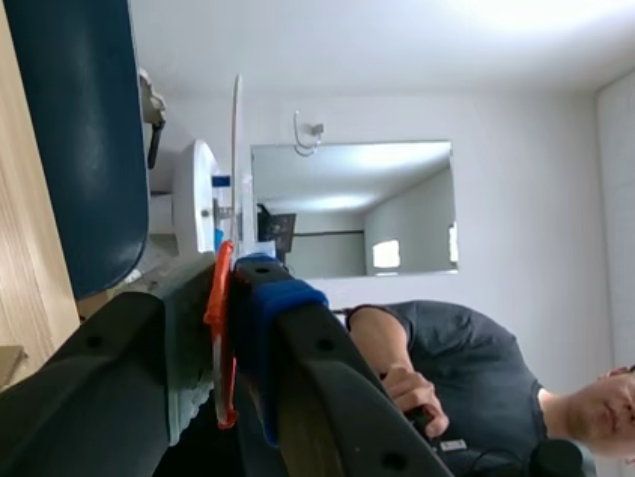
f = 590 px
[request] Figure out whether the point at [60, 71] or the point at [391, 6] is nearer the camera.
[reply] The point at [60, 71].
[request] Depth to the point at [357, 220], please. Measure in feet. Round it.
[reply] 12 ft.
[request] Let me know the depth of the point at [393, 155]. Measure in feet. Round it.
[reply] 10 ft.
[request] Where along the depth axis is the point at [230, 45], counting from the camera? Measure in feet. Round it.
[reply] 8 ft.
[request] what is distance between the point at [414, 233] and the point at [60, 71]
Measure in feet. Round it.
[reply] 10 ft.
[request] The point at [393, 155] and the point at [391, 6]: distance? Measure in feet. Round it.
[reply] 3 ft.
